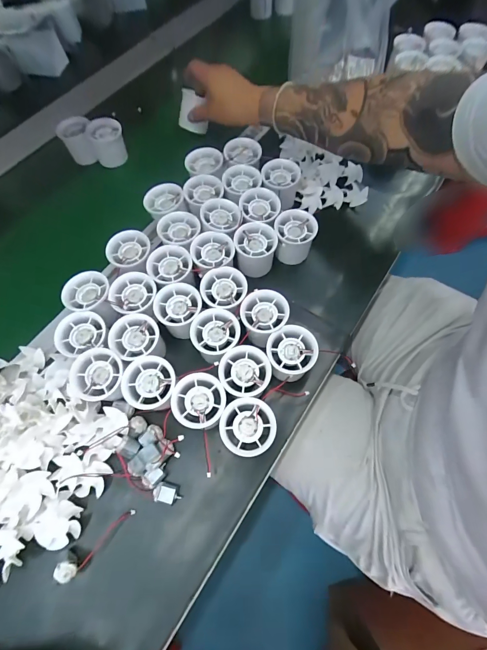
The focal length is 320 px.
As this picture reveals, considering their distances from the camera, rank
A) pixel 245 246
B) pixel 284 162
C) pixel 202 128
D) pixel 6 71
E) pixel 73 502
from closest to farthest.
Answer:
pixel 73 502 < pixel 245 246 < pixel 284 162 < pixel 202 128 < pixel 6 71

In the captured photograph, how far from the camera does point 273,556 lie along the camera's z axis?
880mm

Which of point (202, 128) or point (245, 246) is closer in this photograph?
point (245, 246)

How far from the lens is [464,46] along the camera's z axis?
58.6cm

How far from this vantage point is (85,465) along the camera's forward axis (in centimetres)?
34.4

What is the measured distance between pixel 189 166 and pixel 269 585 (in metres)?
1.03

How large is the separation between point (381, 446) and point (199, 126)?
1.915 ft

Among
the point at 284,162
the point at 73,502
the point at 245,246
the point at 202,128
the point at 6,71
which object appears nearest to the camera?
the point at 73,502

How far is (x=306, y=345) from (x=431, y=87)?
0.990ft

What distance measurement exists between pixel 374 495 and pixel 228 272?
13.72 inches

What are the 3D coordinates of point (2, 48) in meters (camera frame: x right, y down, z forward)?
(-0.474, -0.542, 0.627)

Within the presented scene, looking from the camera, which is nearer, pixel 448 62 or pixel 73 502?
pixel 73 502

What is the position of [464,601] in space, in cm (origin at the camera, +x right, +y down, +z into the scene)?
(25.8, 32.3, 37.2)

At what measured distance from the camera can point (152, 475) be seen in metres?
0.34

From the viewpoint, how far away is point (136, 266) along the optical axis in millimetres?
407

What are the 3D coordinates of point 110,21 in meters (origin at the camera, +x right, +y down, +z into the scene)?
(-0.307, -0.702, 0.738)

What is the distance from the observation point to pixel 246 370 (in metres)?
0.36

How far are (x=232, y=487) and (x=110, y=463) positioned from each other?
137 millimetres

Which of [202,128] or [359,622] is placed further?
[359,622]

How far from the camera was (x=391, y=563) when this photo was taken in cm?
41.3

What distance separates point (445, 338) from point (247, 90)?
489mm

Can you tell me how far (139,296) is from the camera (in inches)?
15.43

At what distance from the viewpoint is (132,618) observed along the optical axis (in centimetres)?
31.4
